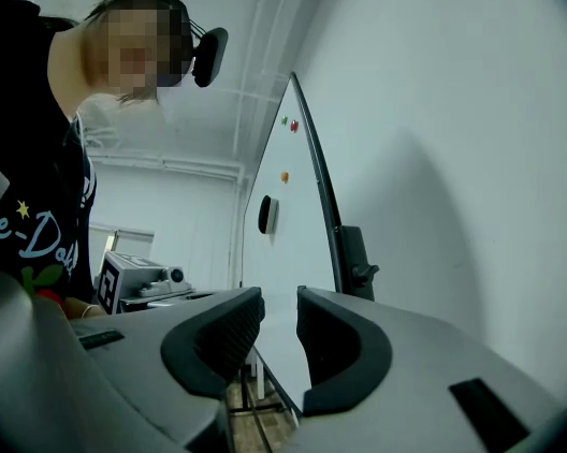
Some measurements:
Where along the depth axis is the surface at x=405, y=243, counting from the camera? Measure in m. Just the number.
0.404
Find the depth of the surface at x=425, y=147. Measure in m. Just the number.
0.330
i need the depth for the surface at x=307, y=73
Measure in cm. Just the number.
107.5
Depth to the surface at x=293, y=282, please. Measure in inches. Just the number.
12.3
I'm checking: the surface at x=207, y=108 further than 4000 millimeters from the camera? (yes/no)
No.
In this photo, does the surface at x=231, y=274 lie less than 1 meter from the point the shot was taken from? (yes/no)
No.
